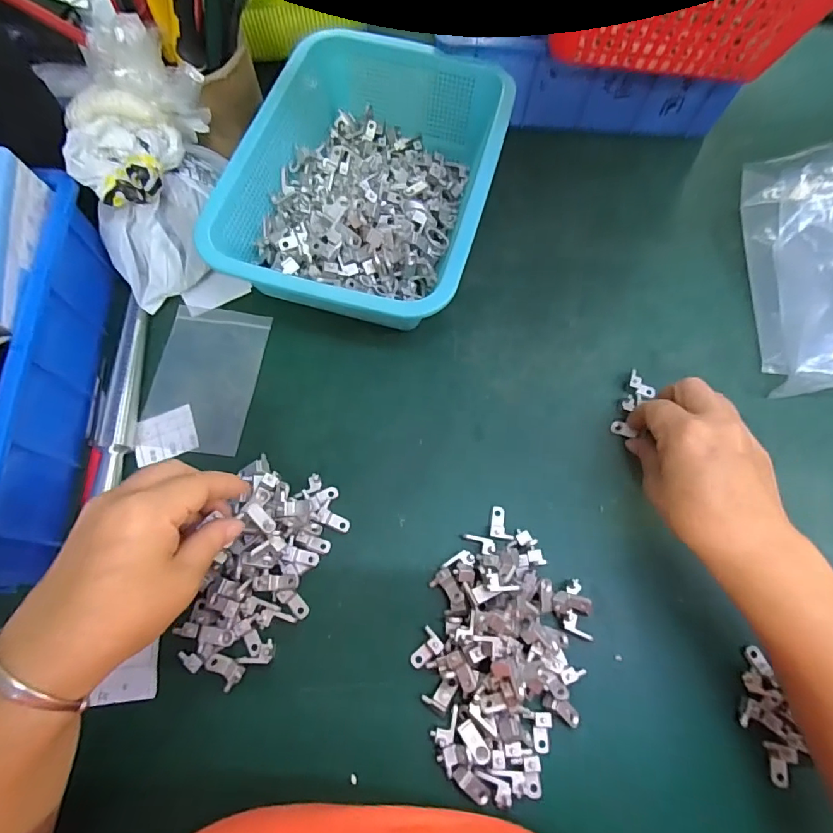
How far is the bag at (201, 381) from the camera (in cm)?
37.3
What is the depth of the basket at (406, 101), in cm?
39.5
